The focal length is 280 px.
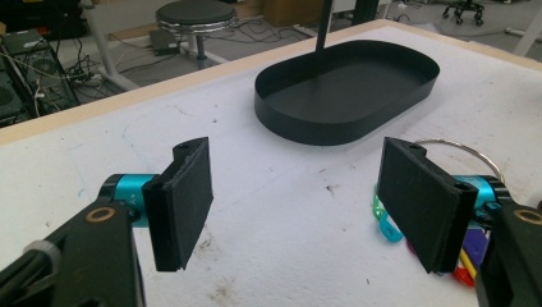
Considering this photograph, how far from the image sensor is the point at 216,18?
102.7cm

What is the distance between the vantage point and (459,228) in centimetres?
7.1

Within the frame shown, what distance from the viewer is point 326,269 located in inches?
7.61

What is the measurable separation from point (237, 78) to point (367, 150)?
0.218 metres

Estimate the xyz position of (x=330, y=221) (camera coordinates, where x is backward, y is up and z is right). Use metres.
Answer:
(-0.223, -0.056, 0.049)

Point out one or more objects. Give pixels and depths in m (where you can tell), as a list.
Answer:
- thin round steel ring (469, 154)
- slim black post (324, 24): 0.375 m
- black oval tray (348, 115)

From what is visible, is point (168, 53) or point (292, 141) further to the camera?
point (168, 53)

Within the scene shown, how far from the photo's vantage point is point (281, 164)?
27.2 cm

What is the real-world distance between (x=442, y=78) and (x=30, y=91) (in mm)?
1535

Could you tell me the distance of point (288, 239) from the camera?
0.210m

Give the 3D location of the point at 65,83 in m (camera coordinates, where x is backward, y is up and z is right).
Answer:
(-1.313, 0.328, -0.976)

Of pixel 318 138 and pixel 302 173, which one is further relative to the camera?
pixel 318 138

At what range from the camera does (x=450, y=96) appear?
390mm

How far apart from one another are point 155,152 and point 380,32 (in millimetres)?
538

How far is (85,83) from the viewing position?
158.9 centimetres

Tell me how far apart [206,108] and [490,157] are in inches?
12.76

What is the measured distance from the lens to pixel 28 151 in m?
0.274
